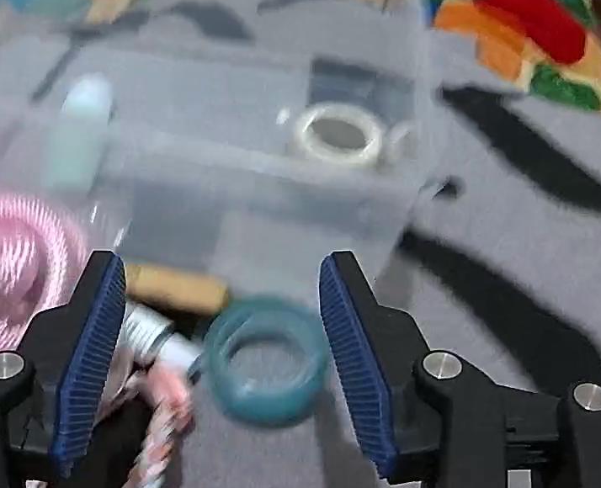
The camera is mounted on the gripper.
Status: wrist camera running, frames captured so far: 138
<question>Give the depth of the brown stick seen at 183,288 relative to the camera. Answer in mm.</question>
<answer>The camera is 165 millimetres from the brown stick seen at 183,288.</answer>
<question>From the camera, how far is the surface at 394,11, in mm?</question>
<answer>About 232 millimetres.</answer>
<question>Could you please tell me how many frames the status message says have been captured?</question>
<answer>138 frames</answer>
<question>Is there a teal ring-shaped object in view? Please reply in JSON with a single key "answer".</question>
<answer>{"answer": "yes"}</answer>
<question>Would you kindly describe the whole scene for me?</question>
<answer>A gripper with two dark jaws and blue ridged pads reaches over a grey and black patterned fabric surface. A clear plastic container sits ahead with a few items in it, and various small objects lie in front of it. A brightly coloured patch is visible in the top right corner, and the picture is somewhat blurry.</answer>
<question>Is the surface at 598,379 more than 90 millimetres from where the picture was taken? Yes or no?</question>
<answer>yes</answer>
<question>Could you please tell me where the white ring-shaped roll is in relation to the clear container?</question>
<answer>The white ring-shaped roll is in the clear container.</answer>
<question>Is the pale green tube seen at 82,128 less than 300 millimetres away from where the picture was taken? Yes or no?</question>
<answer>yes</answer>
